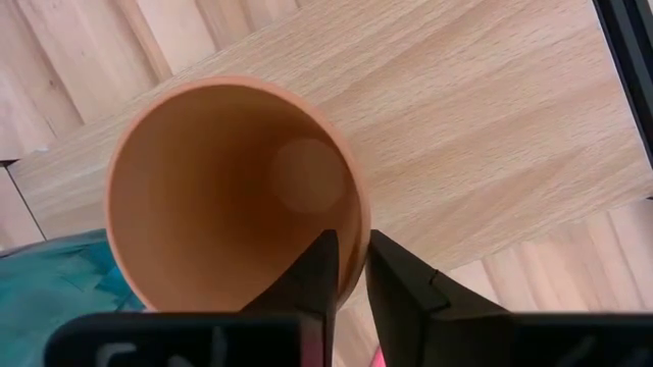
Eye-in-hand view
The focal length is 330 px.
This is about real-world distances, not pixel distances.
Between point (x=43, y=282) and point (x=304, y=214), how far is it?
roughly 5.0 in
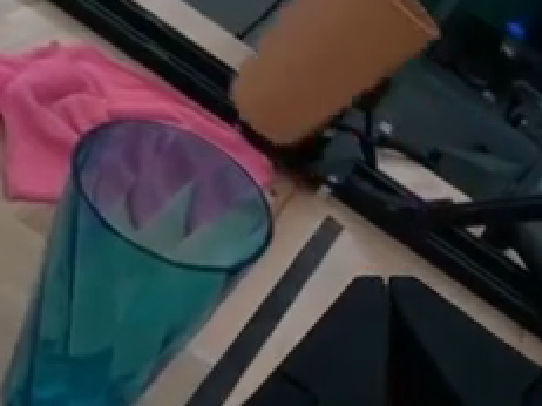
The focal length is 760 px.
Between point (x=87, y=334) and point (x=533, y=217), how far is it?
roughly 20.5 in
